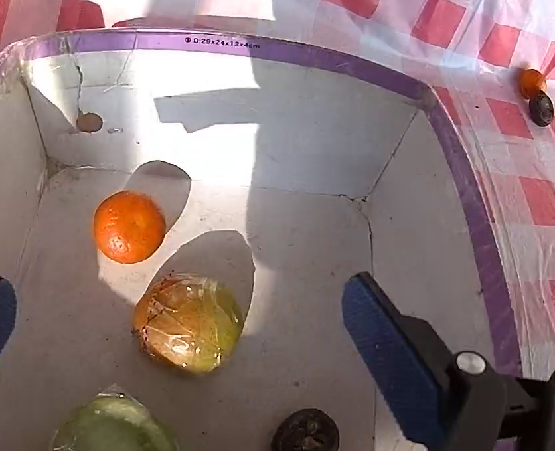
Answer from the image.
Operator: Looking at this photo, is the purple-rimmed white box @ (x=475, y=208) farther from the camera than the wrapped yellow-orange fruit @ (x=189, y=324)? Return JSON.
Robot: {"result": false}
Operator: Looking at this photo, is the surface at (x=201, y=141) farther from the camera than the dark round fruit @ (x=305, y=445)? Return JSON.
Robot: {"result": true}
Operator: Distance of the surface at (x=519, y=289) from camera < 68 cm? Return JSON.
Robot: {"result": true}
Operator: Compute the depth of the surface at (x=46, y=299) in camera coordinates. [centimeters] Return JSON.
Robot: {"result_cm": 22.7}
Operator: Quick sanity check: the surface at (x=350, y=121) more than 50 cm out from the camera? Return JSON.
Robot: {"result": false}
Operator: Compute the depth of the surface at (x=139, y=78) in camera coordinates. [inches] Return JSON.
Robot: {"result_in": 8.5}
